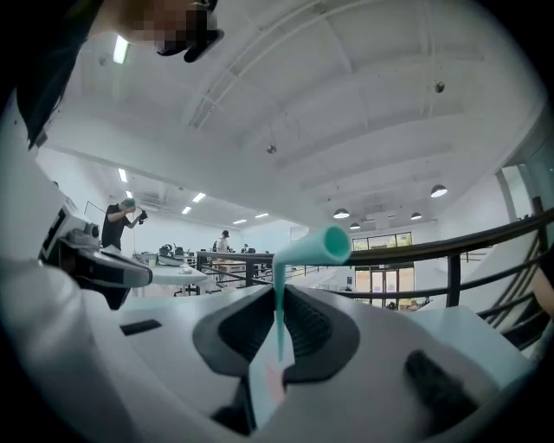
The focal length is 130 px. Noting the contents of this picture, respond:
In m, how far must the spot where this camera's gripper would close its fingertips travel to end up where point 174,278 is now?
1.495

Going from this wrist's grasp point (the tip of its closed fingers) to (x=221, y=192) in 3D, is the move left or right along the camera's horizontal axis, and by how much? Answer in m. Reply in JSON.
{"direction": "left", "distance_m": 1.248}

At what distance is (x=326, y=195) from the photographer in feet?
18.261

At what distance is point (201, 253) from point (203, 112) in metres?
2.693

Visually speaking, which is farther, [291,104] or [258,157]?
[258,157]

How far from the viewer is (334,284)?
719.0 centimetres

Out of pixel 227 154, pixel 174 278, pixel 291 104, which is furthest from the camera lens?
pixel 227 154

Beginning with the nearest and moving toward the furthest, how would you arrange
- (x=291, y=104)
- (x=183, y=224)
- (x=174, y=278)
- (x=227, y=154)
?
(x=174, y=278), (x=291, y=104), (x=227, y=154), (x=183, y=224)

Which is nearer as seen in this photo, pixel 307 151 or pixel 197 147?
pixel 197 147

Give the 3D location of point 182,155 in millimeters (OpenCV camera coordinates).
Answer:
(-1869, -1319, 2031)

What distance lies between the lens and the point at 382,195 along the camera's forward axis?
5024 mm

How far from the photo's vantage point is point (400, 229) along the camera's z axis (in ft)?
17.133

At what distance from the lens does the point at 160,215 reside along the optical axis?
5.007 m

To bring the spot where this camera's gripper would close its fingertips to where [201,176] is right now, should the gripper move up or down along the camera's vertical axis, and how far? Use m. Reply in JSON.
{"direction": "up", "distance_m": 1.010}

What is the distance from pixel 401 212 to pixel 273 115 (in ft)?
23.364

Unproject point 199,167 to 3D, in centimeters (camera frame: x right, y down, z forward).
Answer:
(-161.4, -114.0, 231.3)

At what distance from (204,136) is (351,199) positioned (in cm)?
607.6

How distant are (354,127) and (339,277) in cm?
754.2

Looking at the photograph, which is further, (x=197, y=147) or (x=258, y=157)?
(x=258, y=157)

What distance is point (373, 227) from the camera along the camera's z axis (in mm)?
5966

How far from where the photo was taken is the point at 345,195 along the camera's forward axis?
17.380 ft

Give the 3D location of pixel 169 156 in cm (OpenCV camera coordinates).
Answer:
(-202.5, -124.4, 184.7)

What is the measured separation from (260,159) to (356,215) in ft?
18.142

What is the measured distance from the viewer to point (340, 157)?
11.629 feet

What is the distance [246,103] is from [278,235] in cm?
490.5

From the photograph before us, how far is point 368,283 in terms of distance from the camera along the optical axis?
659.8 cm

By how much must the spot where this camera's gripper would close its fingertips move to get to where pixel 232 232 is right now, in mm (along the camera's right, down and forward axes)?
(-2185, 368, 5868)
